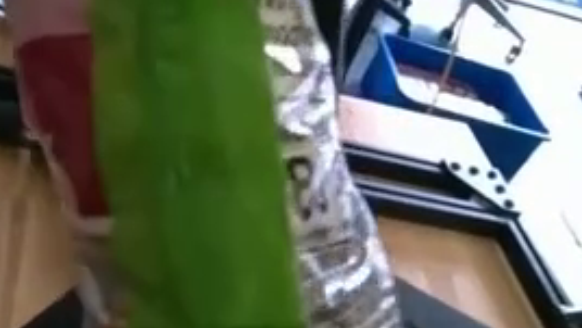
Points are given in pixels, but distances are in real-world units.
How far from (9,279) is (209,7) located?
1.323 ft

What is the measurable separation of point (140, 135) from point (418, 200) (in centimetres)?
58.2

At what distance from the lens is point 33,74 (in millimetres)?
59

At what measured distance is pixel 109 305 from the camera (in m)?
0.059

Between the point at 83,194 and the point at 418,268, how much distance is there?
1.776 ft

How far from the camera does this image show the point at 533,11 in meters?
4.042

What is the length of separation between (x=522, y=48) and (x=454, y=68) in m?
1.045

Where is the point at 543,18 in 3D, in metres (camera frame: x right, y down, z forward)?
(1.344, -0.789, 4.070)

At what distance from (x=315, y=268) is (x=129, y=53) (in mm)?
24

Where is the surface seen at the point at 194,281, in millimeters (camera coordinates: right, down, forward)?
(-8, 9, 56)

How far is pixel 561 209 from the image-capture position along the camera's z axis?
257.9 centimetres

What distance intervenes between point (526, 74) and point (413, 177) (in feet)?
9.722

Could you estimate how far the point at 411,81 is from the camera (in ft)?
8.452

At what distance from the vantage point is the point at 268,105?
0.059 m

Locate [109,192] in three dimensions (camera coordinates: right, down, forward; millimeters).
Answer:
(-15, 2, 57)

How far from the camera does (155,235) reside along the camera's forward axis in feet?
0.184

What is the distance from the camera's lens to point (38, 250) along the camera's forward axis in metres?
0.439

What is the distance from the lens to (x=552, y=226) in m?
2.466
